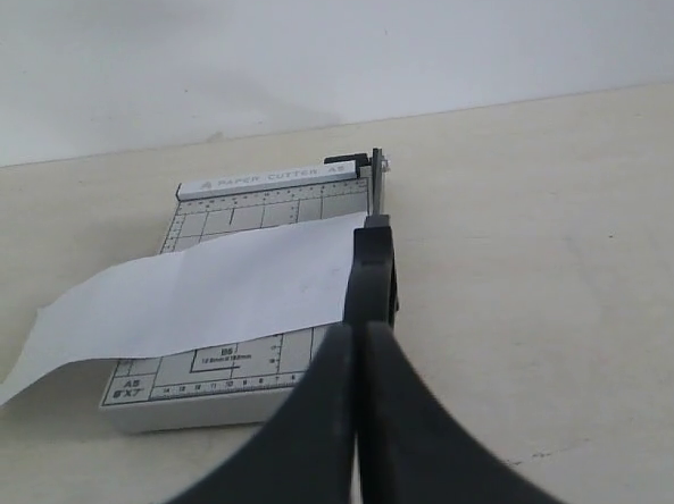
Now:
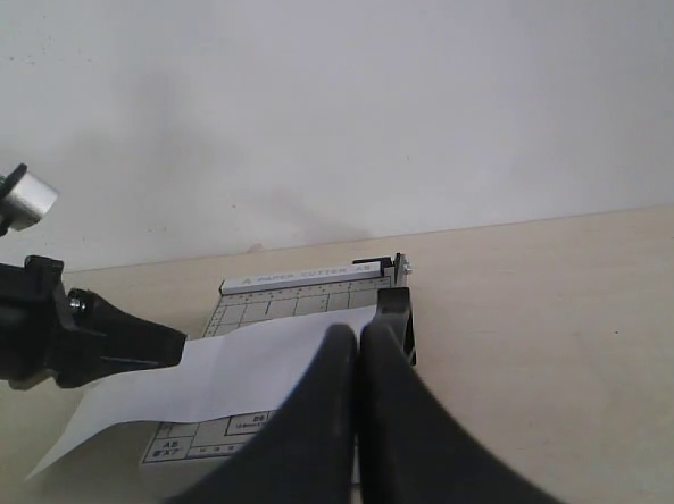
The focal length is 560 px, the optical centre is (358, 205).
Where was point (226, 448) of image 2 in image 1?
[193, 388]
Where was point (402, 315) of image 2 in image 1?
[385, 266]
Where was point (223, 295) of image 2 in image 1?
[181, 201]
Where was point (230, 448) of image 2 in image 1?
[197, 388]
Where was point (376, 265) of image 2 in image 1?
[351, 164]
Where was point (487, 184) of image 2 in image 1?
[474, 61]
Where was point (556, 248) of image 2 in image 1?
[548, 134]
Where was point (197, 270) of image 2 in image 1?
[152, 164]
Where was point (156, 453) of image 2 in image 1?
[116, 394]
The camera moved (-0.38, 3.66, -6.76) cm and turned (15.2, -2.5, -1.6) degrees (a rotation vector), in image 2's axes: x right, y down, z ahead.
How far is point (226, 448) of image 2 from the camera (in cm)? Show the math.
Match in image 1: (193, 388)
Lens distortion: small
With the camera's turn undone = (193, 388) rotated by (-15.2, 2.5, 1.6) degrees = (191, 564)
Disparity in y = 564 − 448 = 116 px
Pixels from centre = 564 − 205 = 359 px
Depth = (focal length × move down − pixels from centre × move ahead) ÷ disparity = (560 × 3.66 − 359 × (-6.76)) ÷ 116 = (2049.6 − (-2426.84)) ÷ 116 = 4476.44 ÷ 116 = 38.6 cm
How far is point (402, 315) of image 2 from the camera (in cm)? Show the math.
Match in image 1: (385, 266)
Lens distortion: small
With the camera's turn undone = (385, 266) rotated by (-15.2, 2.5, 1.6) degrees = (408, 426)
Disparity in y = 426 − 315 = 111 px
Pixels from centre = 426 − 205 = 221 px
Depth = (focal length × move down − pixels from centre × move ahead) ÷ disparity = (560 × 3.66 − 221 × (-6.76)) ÷ 111 = (2049.6 − (-1493.96)) ÷ 111 = 3543.56 ÷ 111 = 31.9 cm
